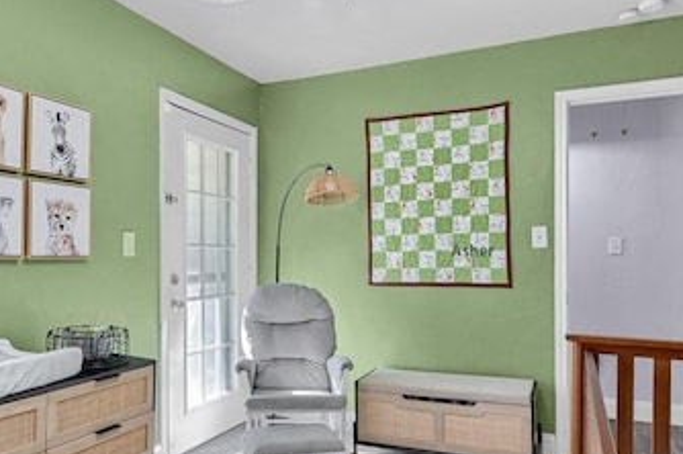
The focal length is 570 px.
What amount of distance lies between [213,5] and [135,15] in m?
0.43

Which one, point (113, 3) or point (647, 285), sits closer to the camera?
point (113, 3)

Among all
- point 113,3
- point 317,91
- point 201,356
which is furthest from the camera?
point 317,91

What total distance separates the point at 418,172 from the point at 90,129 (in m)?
2.04

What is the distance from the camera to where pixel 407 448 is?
124 inches

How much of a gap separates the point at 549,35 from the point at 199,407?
3.06 meters

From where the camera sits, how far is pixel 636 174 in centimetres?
447

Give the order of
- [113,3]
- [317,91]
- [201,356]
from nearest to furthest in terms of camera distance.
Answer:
[113,3]
[201,356]
[317,91]

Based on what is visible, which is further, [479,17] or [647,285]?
[647,285]

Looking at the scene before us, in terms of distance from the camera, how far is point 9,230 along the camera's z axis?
2.17 m

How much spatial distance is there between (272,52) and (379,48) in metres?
0.67

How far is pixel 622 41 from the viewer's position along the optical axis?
3.41 m

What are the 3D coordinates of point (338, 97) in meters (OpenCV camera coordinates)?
(-0.04, -0.89, 4.02)

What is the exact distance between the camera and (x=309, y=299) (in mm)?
3218

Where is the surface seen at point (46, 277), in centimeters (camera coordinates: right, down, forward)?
(-131, 22, 237)

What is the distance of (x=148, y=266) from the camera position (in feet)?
9.78

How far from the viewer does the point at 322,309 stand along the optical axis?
10.5 feet

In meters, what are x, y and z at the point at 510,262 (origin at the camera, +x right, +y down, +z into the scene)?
(1.00, 0.23, 3.53)

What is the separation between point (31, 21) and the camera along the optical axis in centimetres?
237

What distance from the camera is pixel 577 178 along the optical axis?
15.2 ft

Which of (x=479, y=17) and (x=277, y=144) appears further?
(x=277, y=144)

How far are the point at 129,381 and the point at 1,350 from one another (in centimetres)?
50

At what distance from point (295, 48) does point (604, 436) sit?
289 cm
